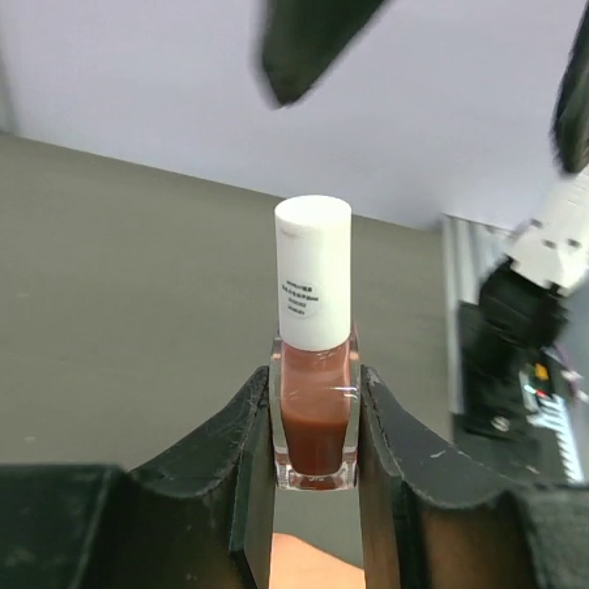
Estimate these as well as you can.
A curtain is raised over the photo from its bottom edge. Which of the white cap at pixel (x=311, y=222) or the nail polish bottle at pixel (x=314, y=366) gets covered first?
The nail polish bottle
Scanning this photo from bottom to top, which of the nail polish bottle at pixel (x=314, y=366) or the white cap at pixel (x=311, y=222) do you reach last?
The white cap
